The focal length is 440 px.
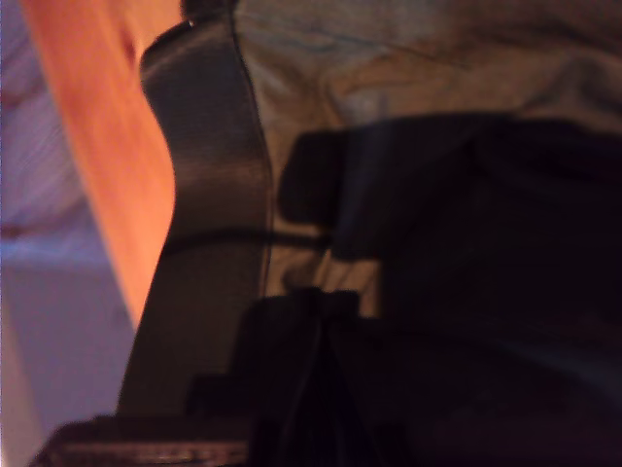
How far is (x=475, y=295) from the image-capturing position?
0.391ft

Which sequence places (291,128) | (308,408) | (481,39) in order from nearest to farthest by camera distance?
(308,408)
(481,39)
(291,128)

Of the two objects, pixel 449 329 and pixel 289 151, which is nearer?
pixel 449 329

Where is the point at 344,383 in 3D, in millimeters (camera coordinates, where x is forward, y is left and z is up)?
(95, -6, -32)

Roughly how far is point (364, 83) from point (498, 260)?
0.065 m

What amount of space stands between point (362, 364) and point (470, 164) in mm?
65

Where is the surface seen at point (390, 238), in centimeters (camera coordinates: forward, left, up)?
(13.0, -2.2, -0.2)

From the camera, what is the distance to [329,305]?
0.425 feet

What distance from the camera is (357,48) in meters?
0.133

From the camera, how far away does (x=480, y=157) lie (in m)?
0.124

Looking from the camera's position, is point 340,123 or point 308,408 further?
point 340,123

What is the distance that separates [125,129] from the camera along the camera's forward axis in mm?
172

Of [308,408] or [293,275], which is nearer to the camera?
[308,408]

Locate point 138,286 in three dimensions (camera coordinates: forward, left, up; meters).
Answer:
(0.163, 0.066, -0.020)

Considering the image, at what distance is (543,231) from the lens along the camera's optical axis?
116 millimetres

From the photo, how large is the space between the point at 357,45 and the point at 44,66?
0.145 meters

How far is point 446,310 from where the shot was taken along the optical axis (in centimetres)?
12.1

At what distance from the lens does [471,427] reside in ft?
0.185

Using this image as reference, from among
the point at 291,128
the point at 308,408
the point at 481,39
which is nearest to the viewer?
the point at 308,408

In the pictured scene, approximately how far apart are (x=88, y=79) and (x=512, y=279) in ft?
0.576

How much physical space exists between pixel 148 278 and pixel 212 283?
0.044 metres

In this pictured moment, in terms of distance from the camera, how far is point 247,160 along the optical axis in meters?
0.143
